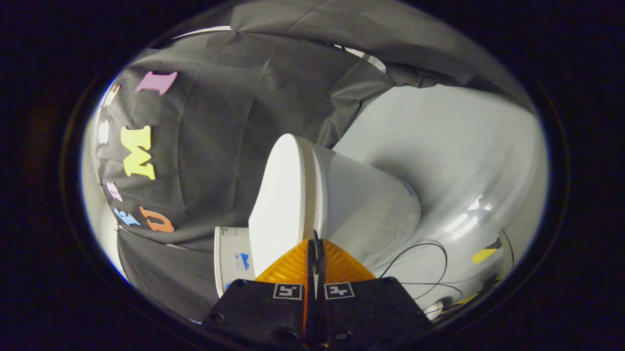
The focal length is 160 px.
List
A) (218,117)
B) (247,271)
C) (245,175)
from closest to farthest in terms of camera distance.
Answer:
(247,271)
(218,117)
(245,175)

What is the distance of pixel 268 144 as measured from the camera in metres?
0.94

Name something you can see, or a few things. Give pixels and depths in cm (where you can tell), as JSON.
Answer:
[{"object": "toilet lid", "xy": [281, 204]}, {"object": "seat", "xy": [315, 185]}, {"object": "pale floor", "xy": [463, 161]}, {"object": "cistern", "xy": [234, 258], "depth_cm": 43.2}, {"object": "black cloth wall", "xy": [219, 146], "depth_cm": 79.1}]

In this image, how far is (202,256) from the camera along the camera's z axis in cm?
102.1

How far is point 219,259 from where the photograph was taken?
40.2cm

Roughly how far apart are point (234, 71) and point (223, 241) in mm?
928

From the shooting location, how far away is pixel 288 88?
73.7 cm

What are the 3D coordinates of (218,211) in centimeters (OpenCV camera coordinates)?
(-78.7, 31.1, 104.5)

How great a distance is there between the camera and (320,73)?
2.345 feet

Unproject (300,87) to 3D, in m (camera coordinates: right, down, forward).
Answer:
(-0.096, -0.591, 0.752)

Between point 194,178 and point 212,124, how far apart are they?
1.419ft

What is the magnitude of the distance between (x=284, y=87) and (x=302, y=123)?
30.0 centimetres

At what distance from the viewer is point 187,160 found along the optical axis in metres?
0.72

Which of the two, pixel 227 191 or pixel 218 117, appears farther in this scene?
pixel 227 191

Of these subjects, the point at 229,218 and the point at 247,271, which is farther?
the point at 229,218

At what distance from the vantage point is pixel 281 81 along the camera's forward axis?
27.03 inches

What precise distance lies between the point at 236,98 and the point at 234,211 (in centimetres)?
96.5

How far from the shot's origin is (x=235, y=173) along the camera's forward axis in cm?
95.1
